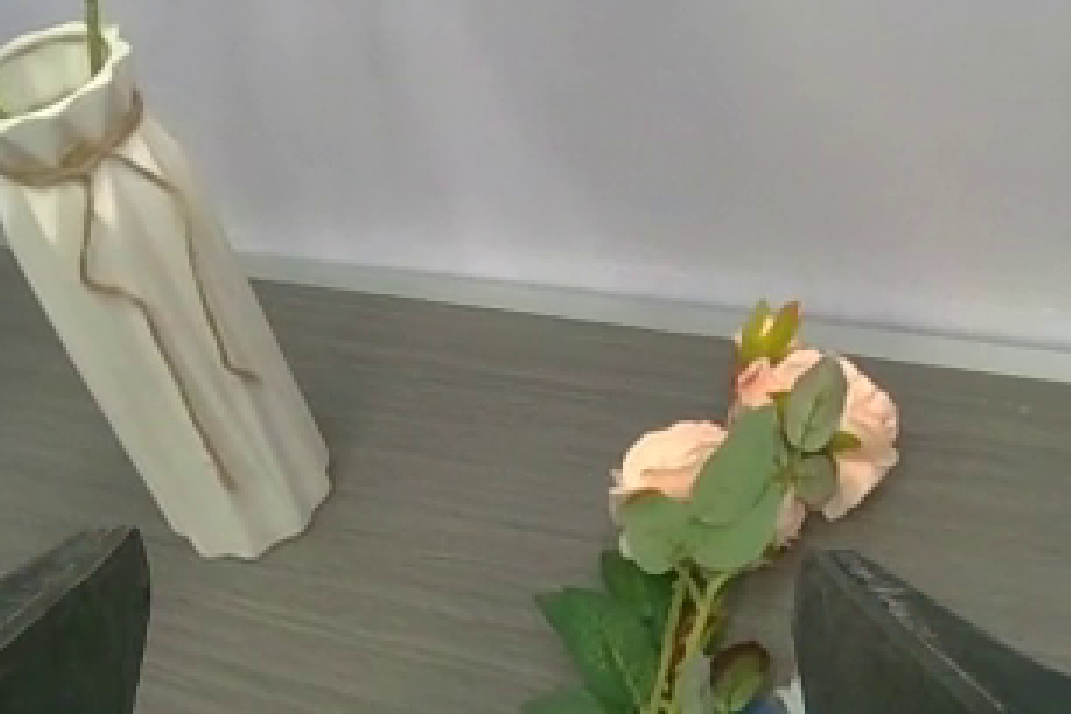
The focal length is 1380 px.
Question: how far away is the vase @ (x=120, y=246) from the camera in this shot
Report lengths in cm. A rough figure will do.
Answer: Looks like 51 centimetres.

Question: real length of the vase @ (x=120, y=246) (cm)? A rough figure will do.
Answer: Around 24 centimetres, longest side.

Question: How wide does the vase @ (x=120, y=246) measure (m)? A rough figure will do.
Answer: About 0.07 metres.

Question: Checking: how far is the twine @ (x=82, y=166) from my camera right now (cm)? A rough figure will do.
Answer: 50 centimetres or so.

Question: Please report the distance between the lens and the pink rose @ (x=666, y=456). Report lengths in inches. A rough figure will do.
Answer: The pink rose @ (x=666, y=456) sits about 22 inches away.

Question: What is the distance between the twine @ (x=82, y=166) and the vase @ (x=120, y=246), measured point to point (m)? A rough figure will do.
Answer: Just about 0.03 metres.

